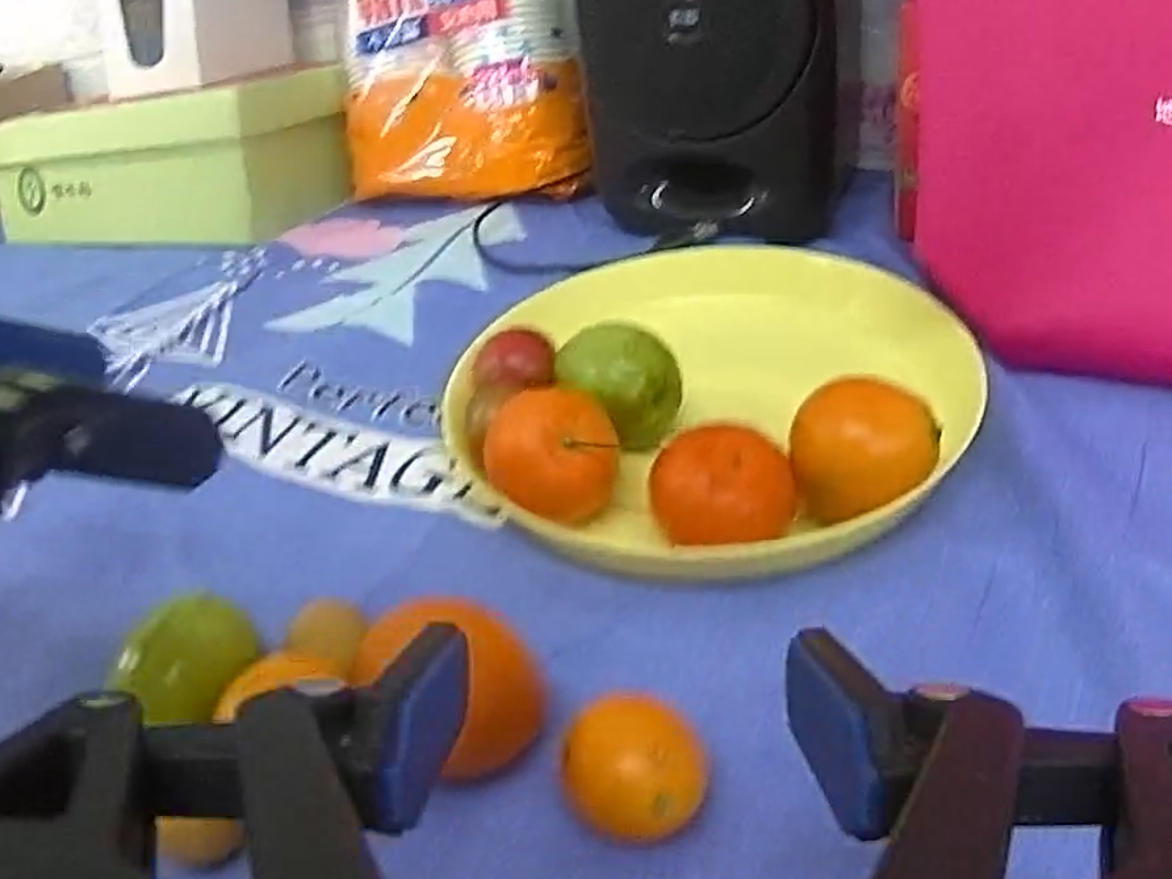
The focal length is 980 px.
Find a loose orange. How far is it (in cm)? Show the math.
Location: (633, 769)
Endpoints: (560, 768), (708, 768)
Span in pixels = 708 - 560 = 148 px
Actual span ~ 3.1 cm
Distance from the camera = focal length * actual span / span in pixels = 980 * 3.1 / 148 = 20.5 cm
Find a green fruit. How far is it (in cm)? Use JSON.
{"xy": [623, 384], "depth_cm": 31.1}
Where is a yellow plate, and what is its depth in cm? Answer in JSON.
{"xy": [929, 342], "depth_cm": 34.9}
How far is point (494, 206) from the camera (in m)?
0.55
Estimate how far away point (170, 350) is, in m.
0.44
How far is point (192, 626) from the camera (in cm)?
22.3
